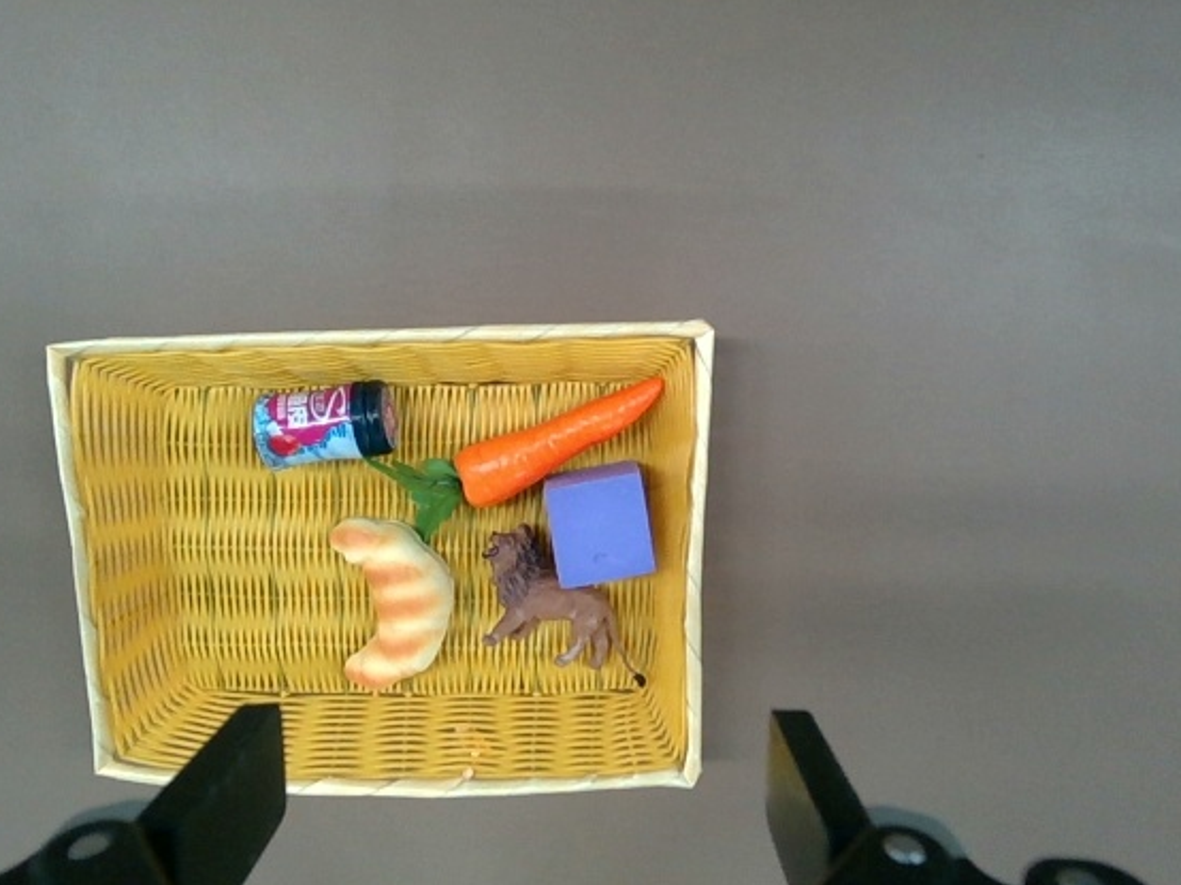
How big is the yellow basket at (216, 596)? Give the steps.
Physical size ~ 37.0 cm
Opposite edges: (75, 570), (700, 555)
Size in pixels = sqrt((700 - 75)**2 + (570 - 555)**2) = 625 px
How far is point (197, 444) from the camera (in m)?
0.54
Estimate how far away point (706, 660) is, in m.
0.56
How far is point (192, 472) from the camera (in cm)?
54.2
